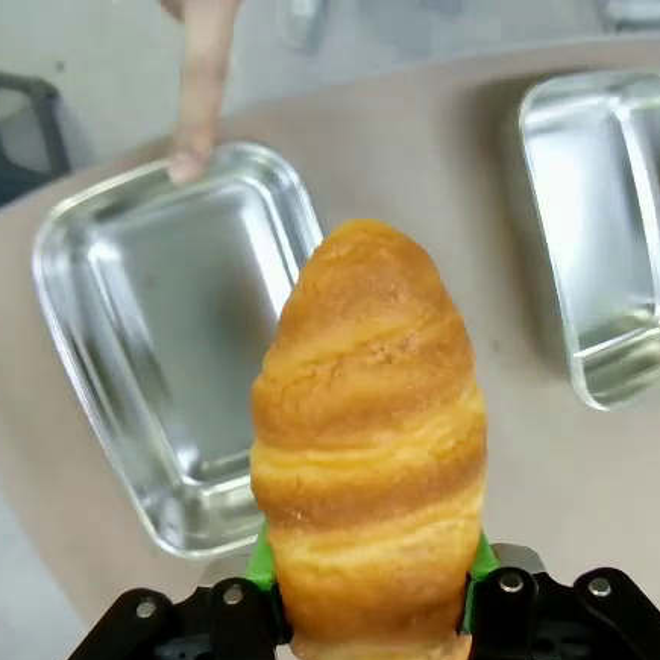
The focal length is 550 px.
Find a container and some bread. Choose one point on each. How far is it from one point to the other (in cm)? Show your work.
Container: at (170, 336), depth ≈ 29.1 cm
Bread: at (369, 442), depth ≈ 10.4 cm
Gap in the image plane ≈ 10.0 cm
Depth gap = 29.1 - 10.4 = 18.7 cm
Distance = sqrt(gap in the image plane^2 + depth gap^2) = sqrt(10.0^2 + 18.7^2) = 21.2 cm
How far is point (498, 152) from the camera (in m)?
0.289
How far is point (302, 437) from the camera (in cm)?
10.6
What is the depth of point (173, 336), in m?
0.292
